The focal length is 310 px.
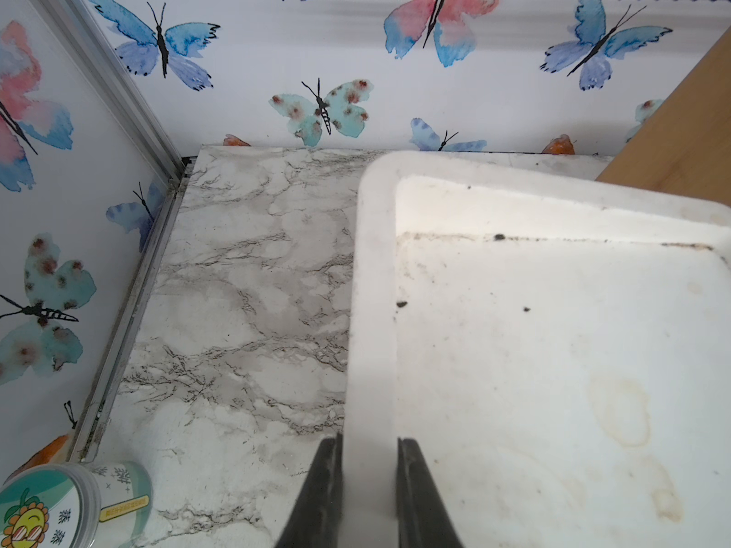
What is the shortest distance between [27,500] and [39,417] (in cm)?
14.7

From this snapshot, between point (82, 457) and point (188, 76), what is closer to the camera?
point (82, 457)

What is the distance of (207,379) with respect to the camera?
0.345 meters

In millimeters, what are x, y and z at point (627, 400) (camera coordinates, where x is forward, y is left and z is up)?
(120, -103, -46)

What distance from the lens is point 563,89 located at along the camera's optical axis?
0.447 metres

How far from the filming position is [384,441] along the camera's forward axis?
0.079m

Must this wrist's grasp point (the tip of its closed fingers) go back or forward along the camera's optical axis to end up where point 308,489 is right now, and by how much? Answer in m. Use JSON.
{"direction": "back", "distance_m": 0.028}

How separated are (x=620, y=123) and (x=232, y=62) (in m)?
0.590

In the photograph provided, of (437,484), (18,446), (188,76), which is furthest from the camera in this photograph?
(188,76)

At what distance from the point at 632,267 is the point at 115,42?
54.8 centimetres

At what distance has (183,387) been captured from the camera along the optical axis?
34.1 centimetres

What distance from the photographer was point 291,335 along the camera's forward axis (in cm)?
37.0

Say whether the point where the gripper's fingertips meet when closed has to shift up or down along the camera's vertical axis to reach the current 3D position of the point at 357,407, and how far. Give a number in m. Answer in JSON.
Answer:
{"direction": "up", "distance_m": 0.018}

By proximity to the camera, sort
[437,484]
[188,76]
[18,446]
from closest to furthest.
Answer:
1. [437,484]
2. [18,446]
3. [188,76]

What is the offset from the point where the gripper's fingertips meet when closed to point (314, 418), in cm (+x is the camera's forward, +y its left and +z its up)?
(23.7, 5.5, -9.6)

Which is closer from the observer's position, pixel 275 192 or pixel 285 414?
pixel 285 414

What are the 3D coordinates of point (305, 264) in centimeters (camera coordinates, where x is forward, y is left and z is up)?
(41.3, 8.0, 1.2)

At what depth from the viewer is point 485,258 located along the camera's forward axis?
0.138 meters

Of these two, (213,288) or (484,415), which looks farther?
(213,288)

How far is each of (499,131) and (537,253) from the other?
1.436 ft

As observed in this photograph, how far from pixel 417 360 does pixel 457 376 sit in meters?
0.016

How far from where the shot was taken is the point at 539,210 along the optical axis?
134 mm

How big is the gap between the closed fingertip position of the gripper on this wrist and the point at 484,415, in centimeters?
4.7

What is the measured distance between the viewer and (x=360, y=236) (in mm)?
106

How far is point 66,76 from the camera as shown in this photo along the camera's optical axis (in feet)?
1.146

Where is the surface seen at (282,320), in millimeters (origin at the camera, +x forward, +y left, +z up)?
(377, 103, -55)

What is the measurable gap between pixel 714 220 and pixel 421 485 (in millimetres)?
179
